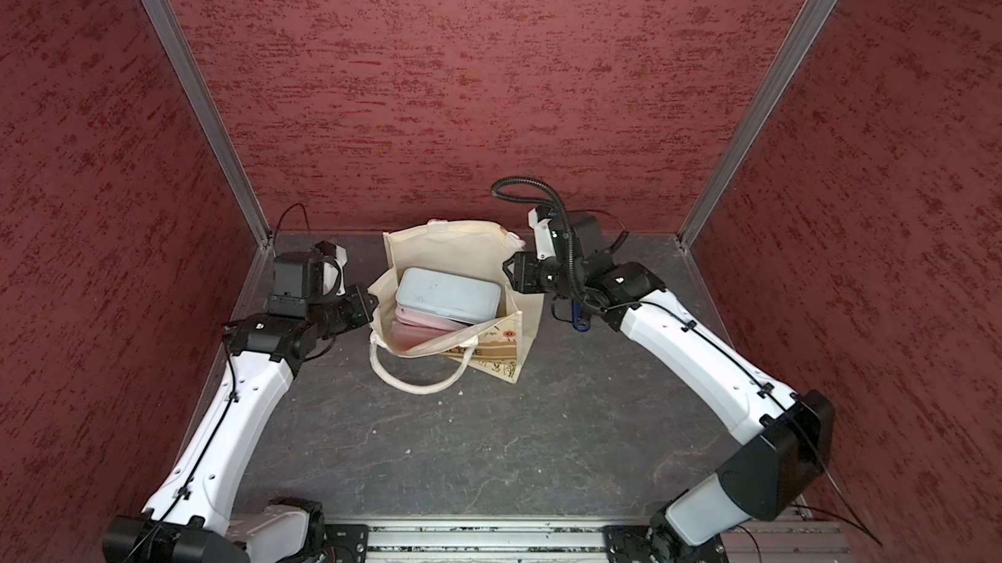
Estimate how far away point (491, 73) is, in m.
0.905
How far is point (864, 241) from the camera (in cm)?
73.1
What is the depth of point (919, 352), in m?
0.646
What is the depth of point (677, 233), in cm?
126.8
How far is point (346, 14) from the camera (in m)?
0.823
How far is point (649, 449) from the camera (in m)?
0.872
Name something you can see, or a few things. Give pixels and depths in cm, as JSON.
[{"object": "aluminium mounting rail", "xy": [397, 549], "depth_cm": 76.4}]
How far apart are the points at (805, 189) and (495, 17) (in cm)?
68.0
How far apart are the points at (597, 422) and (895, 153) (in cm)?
65.9
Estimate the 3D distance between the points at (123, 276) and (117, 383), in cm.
17.7
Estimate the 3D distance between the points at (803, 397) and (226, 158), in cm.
114.5
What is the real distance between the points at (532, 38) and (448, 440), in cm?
79.9
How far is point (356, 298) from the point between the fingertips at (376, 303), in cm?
10.7
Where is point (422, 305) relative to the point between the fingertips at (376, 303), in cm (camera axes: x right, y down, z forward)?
7.3, 0.8, 9.8
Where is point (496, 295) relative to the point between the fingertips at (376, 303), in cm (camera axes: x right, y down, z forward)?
22.0, -1.0, 9.7
